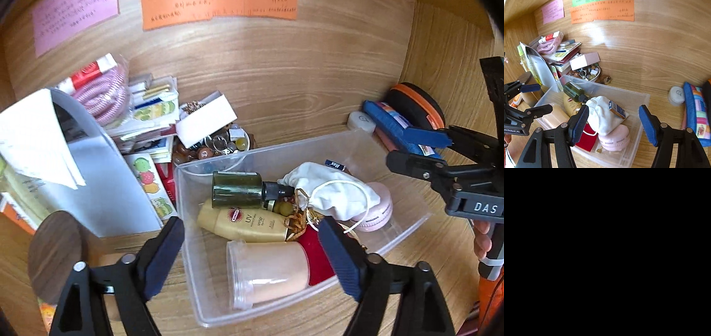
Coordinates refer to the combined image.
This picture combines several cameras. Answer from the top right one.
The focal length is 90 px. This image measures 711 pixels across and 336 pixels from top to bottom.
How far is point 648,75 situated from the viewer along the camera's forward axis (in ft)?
0.931

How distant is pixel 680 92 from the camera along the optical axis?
23.7 centimetres

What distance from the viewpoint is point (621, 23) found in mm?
212

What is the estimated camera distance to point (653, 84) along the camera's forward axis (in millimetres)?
297

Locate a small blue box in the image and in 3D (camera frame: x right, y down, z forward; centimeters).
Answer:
(617,109), at (2.3, 5.7, 20.4)

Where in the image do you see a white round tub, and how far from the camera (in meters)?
(677, 95), 0.234 meters

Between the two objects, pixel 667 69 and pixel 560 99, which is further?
pixel 560 99

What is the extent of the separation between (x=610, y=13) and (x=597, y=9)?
0.044 metres

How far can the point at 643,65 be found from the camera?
272 mm

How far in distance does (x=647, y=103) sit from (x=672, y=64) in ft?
0.507

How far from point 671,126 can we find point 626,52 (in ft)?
0.836

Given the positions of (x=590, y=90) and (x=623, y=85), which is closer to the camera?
(x=590, y=90)

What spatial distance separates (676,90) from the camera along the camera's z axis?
24.5cm

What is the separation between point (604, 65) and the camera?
331 mm

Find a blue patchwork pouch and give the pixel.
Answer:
[697,113]

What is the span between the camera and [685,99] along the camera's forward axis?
0.202 meters

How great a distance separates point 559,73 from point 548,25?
0.246 meters

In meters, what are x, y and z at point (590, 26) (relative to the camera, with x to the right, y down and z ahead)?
(-0.055, -0.177, 0.252)

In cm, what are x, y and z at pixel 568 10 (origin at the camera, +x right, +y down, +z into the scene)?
(-13.9, -24.9, 22.8)

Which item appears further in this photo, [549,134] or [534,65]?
[534,65]
